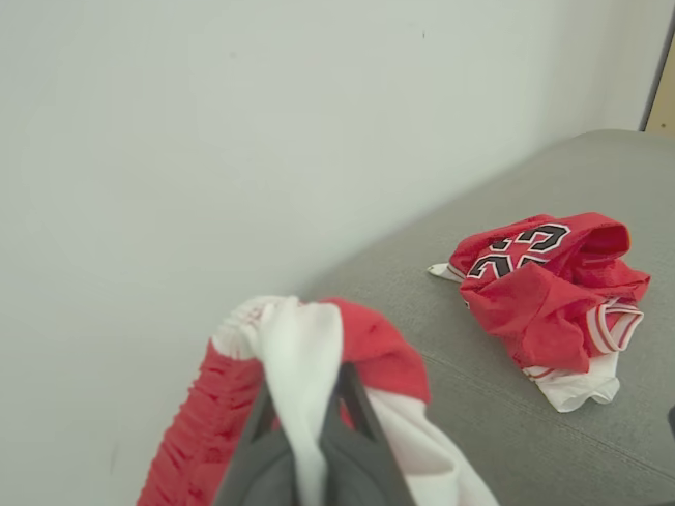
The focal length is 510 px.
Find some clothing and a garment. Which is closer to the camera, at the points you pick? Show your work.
Clothing: at (553, 290), depth ≈ 45.9 cm
Garment: at (291, 360), depth ≈ 8.9 cm
Depths: 8.9 < 45.9
Closer to the camera: garment
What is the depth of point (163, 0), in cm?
45.7
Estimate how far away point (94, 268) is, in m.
0.513
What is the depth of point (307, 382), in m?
0.085
